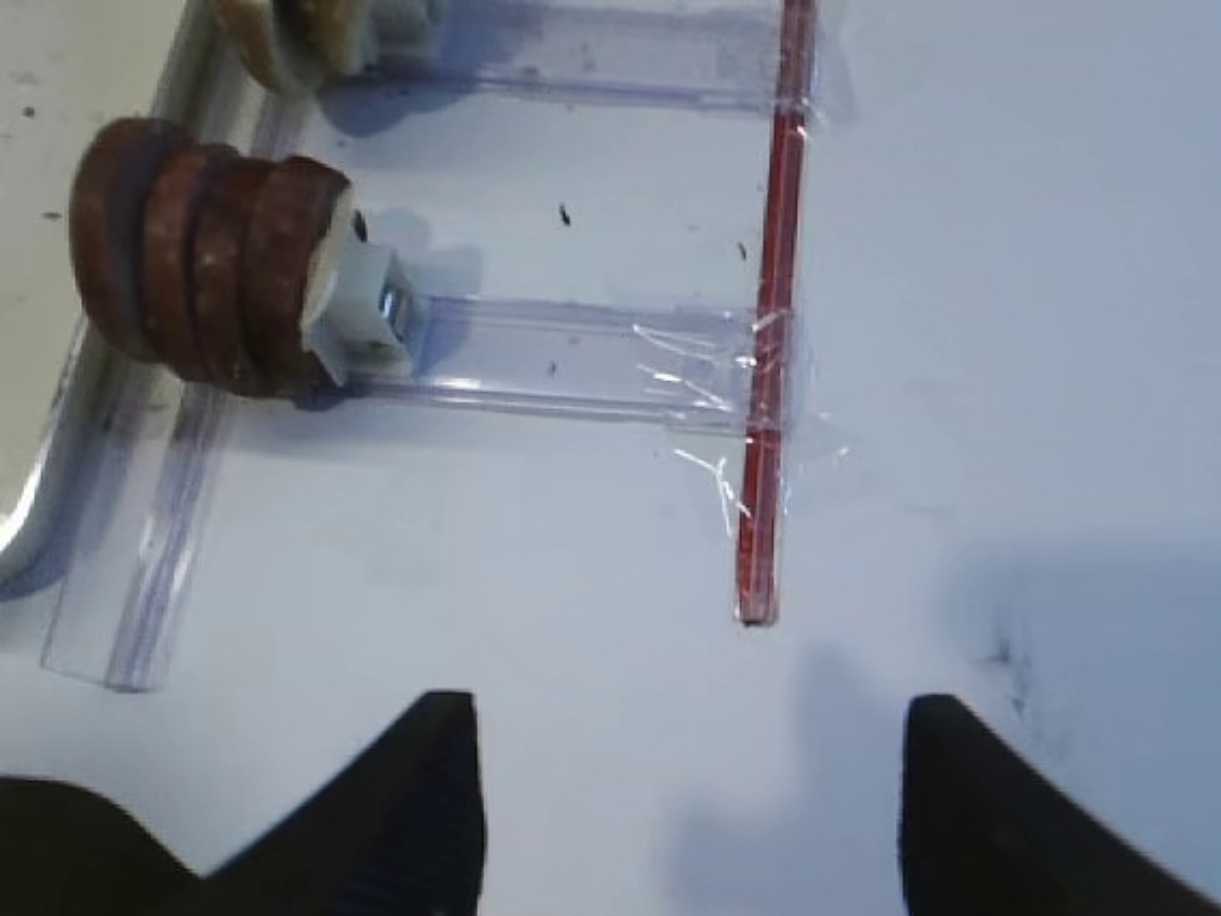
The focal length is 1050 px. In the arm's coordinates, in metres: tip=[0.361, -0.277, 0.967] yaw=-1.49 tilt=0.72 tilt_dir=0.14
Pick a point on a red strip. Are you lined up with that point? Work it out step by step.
Red strip: at (762, 495)
Spot straight below the gripper: (719, 821)
Offset right in the image ≈ 0.012 m
Offset up in the image ≈ 0.088 m
Image right, in the arm's axes = (cos(yaw), sin(yaw)) = (cos(-1.49), sin(-1.49)) = (0.081, -0.997)
Image up, in the arm's axes = (-sin(yaw), cos(yaw)) = (0.997, 0.081)
Move = offset right × image right + offset up × image up = 0.012 × (0.081, -0.997) + 0.088 × (0.997, 0.081) = (0.089, -0.005) m
Goal = tip + move = (0.361, -0.277) + (0.089, -0.005) = (0.450, -0.282) m
Distance to move = √(0.089² + (-0.005)²) = 0.089 m
Lined up (within 0.02 m)? 0.089 ≥ 0.02, so no
